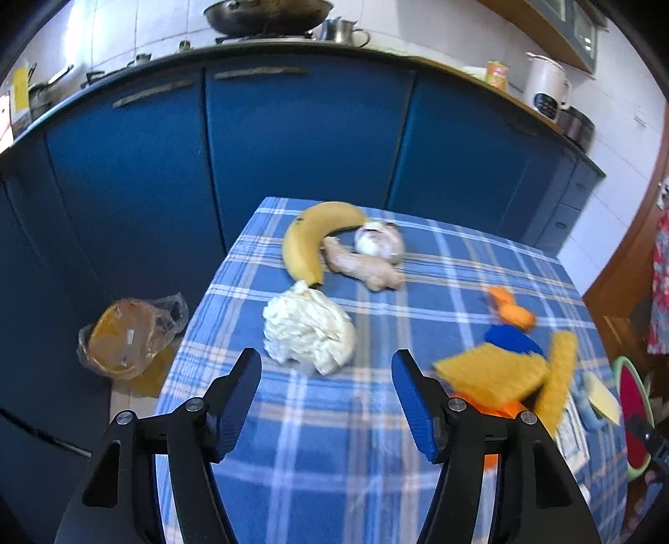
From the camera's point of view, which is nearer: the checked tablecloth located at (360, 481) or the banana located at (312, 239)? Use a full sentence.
When the checked tablecloth located at (360, 481) and the banana located at (312, 239) are compared by distance to the camera, the closer is the checked tablecloth.
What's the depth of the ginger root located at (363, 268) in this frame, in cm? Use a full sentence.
The distance between the camera and the ginger root located at (363, 268) comes out to 24.8 centimetres.
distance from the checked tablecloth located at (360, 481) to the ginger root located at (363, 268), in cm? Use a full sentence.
A straight line from the checked tablecloth located at (360, 481) to the ginger root located at (363, 268) would be 18.6 centimetres long.
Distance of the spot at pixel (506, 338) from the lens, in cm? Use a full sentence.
From the look of it, the spot at pixel (506, 338) is 19.7 centimetres from the camera.
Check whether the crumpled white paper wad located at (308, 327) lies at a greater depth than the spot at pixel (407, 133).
no
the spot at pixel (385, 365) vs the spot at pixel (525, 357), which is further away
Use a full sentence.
For the spot at pixel (385, 365) versus the spot at pixel (525, 357), the deeper object is the spot at pixel (385, 365).
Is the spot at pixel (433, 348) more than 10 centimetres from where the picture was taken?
yes
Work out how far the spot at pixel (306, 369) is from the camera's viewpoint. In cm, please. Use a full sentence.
The spot at pixel (306, 369) appears at a camera distance of 19.0 centimetres.
